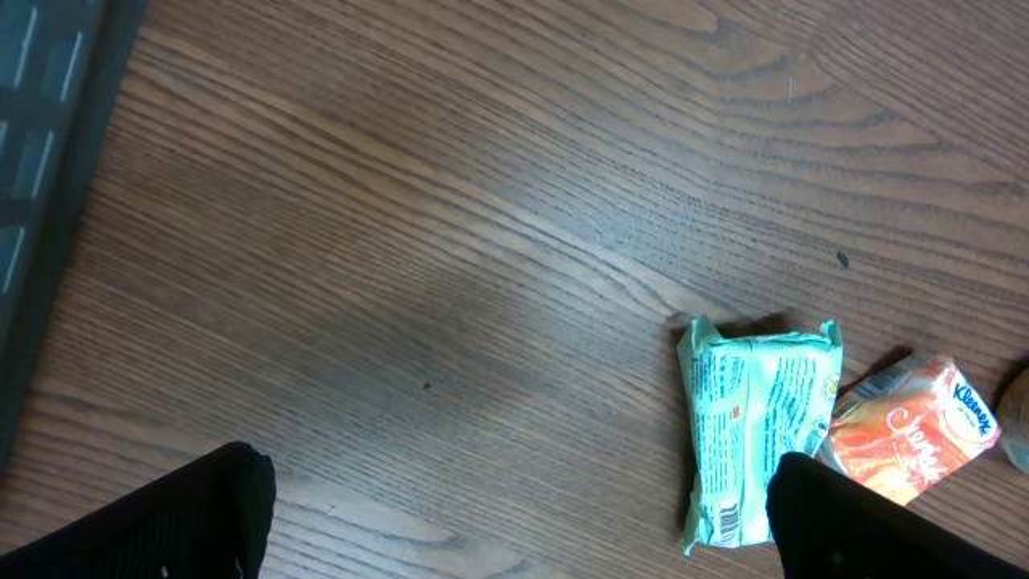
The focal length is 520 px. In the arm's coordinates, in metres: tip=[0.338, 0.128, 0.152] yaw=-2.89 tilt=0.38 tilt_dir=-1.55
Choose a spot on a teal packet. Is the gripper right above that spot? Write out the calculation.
Teal packet: pixel (762, 378)
Where the gripper would land: (484, 331)
Offset right in the image ≈ 0.127 m
Offset up in the image ≈ -0.017 m
Image right, in the arm's axes = (cos(yaw), sin(yaw)) = (cos(-2.89), sin(-2.89)) = (-0.969, -0.249)
Image up, in the arm's axes = (-sin(yaw), cos(yaw)) = (0.249, -0.969)
Move = offset right × image right + offset up × image up = 0.127 × (-0.969, -0.249) + (-0.017) × (0.249, -0.969) = (-0.127, -0.015) m
New position = tip + move = (0.338, 0.128) + (-0.127, -0.015) = (0.211, 0.113) m
Length of the move = √((-0.127)² + (-0.015)²) = 0.128 m
Lined up (within 0.02 m)? 0.128 ≥ 0.02, so no
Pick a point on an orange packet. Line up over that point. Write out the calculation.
Orange packet: pixel (912, 427)
Where the gripper would land: (484, 331)
Offset right in the image ≈ 0.205 m
Offset up in the image ≈ -0.042 m
Image right, in the arm's axes = (cos(yaw), sin(yaw)) = (cos(-2.89), sin(-2.89)) = (-0.969, -0.249)
Image up, in the arm's axes = (-sin(yaw), cos(yaw)) = (0.249, -0.969)
Move = offset right × image right + offset up × image up = 0.205 × (-0.969, -0.249) + (-0.042) × (0.249, -0.969) = (-0.209, -0.010) m
New position = tip + move = (0.338, 0.128) + (-0.209, -0.010) = (0.129, 0.118) m
Length of the move = √((-0.209)² + (-0.010)²) = 0.209 m
Lined up before the move (within 0.02 m)? 0.209 ≥ 0.02, so no
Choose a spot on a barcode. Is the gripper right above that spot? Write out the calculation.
Barcode: pixel (730, 512)
Where the gripper would land: (484, 331)
Offset right in the image ≈ 0.119 m
Offset up in the image ≈ -0.085 m
Image right, in the arm's axes = (cos(yaw), sin(yaw)) = (cos(-2.89), sin(-2.89)) = (-0.969, -0.249)
Image up, in the arm's axes = (-sin(yaw), cos(yaw)) = (0.249, -0.969)
Move = offset right × image right + offset up × image up = 0.119 × (-0.969, -0.249) + (-0.085) × (0.249, -0.969) = (-0.136, 0.053) m
New position = tip + move = (0.338, 0.128) + (-0.136, 0.053) = (0.202, 0.181) m
Length of the move = √((-0.136)² + 0.053²) = 0.146 m
Lined up (within 0.02 m)? 0.146 ≥ 0.02, so no
